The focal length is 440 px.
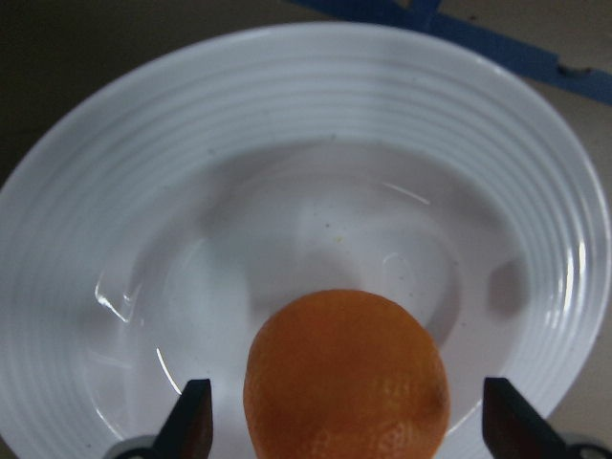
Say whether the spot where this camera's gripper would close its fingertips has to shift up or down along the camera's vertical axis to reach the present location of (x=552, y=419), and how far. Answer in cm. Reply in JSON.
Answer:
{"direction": "down", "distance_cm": 5.9}

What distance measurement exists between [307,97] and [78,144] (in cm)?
7.7

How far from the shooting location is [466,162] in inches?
6.93

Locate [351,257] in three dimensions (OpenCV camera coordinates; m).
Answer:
(0.019, 0.013, 0.201)

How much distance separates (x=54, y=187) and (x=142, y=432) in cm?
12.0

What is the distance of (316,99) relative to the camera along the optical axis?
0.157 m

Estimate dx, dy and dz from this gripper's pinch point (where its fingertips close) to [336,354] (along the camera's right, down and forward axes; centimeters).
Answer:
(-0.2, -1.2, 0.2)

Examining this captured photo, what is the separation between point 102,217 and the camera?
0.533 ft

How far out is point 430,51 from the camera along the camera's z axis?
0.487 feet

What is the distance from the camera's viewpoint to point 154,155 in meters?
0.154

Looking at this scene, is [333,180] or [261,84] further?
[333,180]

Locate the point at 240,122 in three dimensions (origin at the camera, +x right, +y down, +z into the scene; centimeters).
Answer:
(-2.5, -3.7, 15.6)

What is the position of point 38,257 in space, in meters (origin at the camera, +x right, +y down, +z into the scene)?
(-0.097, 0.010, 0.157)

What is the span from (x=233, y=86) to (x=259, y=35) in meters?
0.018

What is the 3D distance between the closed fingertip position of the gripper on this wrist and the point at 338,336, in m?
0.019

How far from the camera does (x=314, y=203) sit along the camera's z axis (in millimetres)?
187

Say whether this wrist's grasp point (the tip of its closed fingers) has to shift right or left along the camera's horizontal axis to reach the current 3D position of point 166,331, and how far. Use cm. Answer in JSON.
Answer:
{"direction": "left", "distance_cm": 7.6}

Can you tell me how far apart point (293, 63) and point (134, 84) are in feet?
0.167

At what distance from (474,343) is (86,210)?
17.9cm

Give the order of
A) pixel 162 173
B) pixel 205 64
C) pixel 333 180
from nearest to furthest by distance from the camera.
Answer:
pixel 205 64
pixel 162 173
pixel 333 180

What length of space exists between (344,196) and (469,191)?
5.2cm

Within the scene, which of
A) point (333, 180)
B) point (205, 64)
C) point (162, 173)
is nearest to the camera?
point (205, 64)

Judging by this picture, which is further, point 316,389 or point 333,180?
point 333,180

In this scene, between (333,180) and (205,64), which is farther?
(333,180)

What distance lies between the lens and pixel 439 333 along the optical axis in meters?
0.215

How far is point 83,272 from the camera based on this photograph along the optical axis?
17.0cm

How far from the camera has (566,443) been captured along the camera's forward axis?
0.112 m
